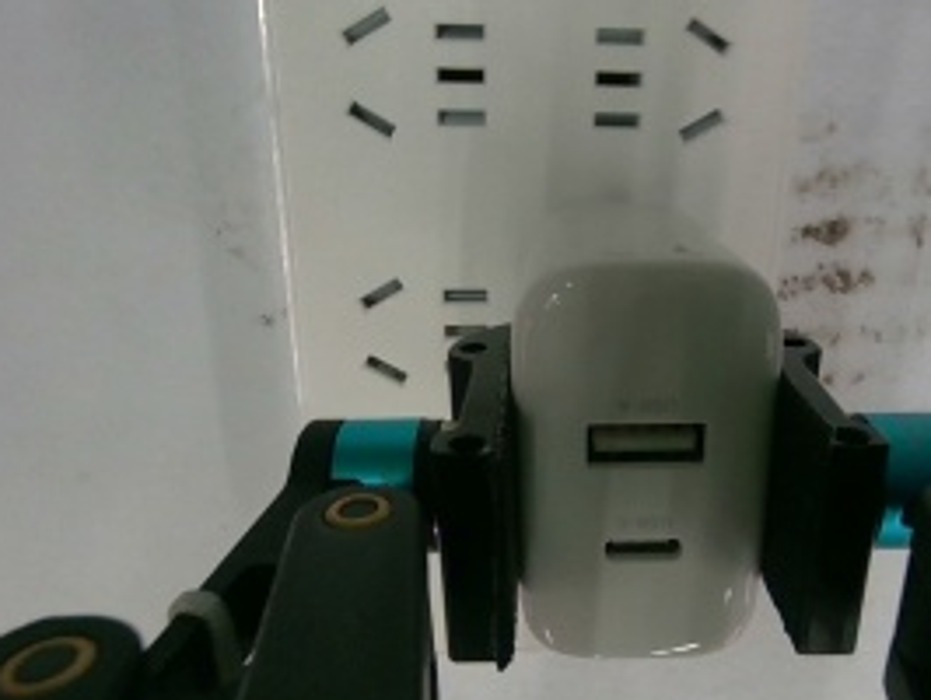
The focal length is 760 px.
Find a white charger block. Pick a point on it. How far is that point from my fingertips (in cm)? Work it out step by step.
Where the fingertips would meet: pixel (612, 432), depth ≈ 11.2 cm
White charger block: pixel (649, 316), depth ≈ 8.8 cm
Ahead = object depth - fingertip depth = 8.8 - 11.2 = -2.4 cm
Right of the fingertips ≈ 0.2 cm
Down from the fingertips ≈ -1.5 cm
Total distance = √(ahead² + right² + down²) = √((-2.4)² + 0.2² + (-1.5)²) = 2.8 cm
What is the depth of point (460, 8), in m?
0.117
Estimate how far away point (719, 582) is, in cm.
9.9
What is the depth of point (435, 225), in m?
0.129
